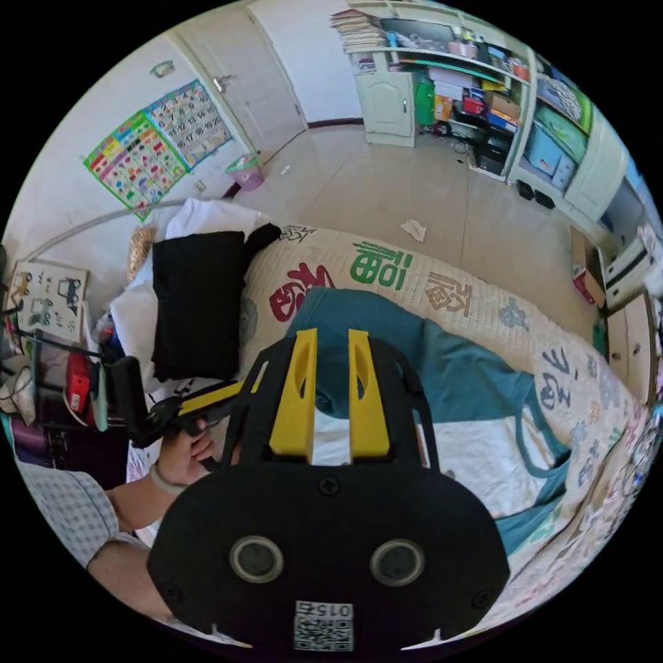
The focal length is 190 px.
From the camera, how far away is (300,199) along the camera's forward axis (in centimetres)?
109.3

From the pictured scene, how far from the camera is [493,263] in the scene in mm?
677

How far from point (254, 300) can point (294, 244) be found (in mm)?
132

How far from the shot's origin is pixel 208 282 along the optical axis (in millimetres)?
271

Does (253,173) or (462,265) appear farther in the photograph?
(253,173)

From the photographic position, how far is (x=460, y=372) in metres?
0.230

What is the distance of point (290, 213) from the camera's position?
1.076 metres

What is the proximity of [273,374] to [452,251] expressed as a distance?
974 millimetres

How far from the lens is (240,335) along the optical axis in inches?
12.56

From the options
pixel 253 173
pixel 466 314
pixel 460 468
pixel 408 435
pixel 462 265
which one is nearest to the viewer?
pixel 408 435

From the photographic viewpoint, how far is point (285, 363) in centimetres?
9.1

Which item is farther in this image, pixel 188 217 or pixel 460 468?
pixel 188 217

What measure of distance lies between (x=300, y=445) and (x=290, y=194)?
5.023ft

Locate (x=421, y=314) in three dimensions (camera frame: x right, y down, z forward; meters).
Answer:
(0.132, -0.035, 0.266)

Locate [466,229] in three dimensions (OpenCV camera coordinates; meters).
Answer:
(0.681, -0.548, 0.753)

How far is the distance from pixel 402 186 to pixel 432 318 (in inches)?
45.40

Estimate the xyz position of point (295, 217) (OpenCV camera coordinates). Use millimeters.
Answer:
(-221, -739, 1053)

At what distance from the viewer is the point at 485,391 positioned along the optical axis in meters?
0.212

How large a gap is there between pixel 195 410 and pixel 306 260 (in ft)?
0.949

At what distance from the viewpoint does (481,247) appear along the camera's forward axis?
709 millimetres

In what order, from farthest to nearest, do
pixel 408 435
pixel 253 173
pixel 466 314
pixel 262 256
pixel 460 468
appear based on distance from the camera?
pixel 253 173
pixel 262 256
pixel 466 314
pixel 460 468
pixel 408 435

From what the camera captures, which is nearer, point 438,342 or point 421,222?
point 438,342

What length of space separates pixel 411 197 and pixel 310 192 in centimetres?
66.0
